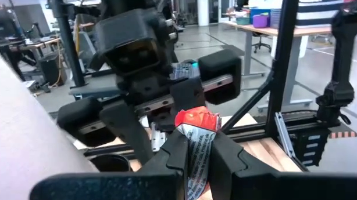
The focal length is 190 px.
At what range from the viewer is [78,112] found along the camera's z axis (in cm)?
17.7

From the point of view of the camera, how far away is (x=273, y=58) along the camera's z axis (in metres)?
0.58

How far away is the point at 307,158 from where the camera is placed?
744 mm

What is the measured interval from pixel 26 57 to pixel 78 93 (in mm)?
4102

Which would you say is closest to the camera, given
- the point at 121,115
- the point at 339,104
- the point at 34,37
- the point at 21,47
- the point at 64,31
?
the point at 121,115

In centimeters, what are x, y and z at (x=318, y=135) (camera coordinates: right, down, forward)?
(53.1, 13.5, 70.4)

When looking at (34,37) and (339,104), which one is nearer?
(339,104)

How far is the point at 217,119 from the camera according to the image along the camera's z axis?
9.4 cm

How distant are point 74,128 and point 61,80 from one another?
4.45 metres

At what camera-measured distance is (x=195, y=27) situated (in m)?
5.54

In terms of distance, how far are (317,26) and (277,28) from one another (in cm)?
38.6

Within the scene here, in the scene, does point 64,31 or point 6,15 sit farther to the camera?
point 6,15

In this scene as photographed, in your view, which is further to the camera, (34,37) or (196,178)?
(34,37)

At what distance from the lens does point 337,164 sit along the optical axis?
157.7cm

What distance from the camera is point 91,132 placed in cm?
19.8

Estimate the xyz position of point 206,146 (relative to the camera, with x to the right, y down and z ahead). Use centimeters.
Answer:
(1.3, 2.2, 8.7)

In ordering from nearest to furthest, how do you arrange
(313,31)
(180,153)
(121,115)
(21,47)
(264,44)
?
1. (180,153)
2. (121,115)
3. (313,31)
4. (21,47)
5. (264,44)

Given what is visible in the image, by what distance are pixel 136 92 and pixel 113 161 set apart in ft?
1.35

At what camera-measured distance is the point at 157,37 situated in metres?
0.16

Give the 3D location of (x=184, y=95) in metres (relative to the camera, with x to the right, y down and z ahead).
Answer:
(0.005, -0.004, 0.174)

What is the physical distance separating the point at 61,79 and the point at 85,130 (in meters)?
4.43

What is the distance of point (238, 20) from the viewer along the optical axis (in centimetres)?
274.9

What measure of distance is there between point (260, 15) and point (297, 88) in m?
1.31
